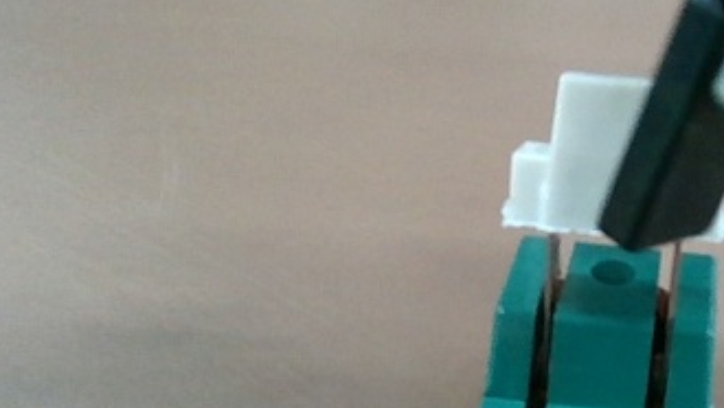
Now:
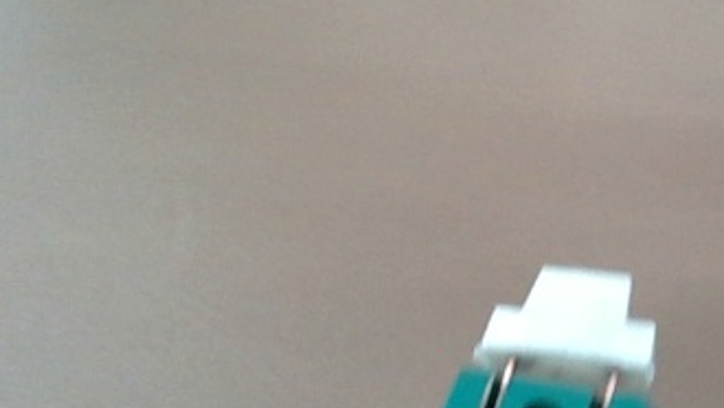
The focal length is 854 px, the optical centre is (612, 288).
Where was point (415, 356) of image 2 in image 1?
[435, 280]
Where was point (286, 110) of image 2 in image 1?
[266, 74]
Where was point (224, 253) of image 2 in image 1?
[218, 193]
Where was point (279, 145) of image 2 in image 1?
[264, 103]
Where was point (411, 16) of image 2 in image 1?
[384, 0]
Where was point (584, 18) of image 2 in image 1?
[558, 5]
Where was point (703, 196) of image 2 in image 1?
hidden
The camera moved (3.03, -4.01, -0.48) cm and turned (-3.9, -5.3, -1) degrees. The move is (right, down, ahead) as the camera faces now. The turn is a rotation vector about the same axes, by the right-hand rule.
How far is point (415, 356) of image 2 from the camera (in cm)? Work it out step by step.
In image 1: (435, 280)
Lens distortion: small
With the camera's turn undone = (435, 280) rotated by (3.9, 5.3, 1) degrees = (516, 220)
Shift in y = 220 - 356 = -136 px
Pixels from centre = 220 - 288 = -68 px
Depth = (focal length · move down - pixels from centre · move ahead) / shift = (854 · (-4.01) - (-68) · (-0.48)) / (-136) = (-3424.54 - 32.64) / (-136) = -3457.18 / (-136) = 25.4 cm
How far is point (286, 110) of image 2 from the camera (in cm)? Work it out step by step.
In image 1: (266, 74)
Lens distortion: small
With the camera's turn undone = (266, 74) rotated by (3.9, 5.3, 1) degrees = (353, 14)
Shift in y = 14 - 110 = -96 px
Pixels from centre = 14 - 288 = -274 px
Depth = (focal length · move down - pixels from centre · move ahead) / shift = (854 · (-4.01) - (-274) · (-0.48)) / (-96) = (-3424.54 - 131.52) / (-96) = -3556.06 / (-96) = 37.0 cm
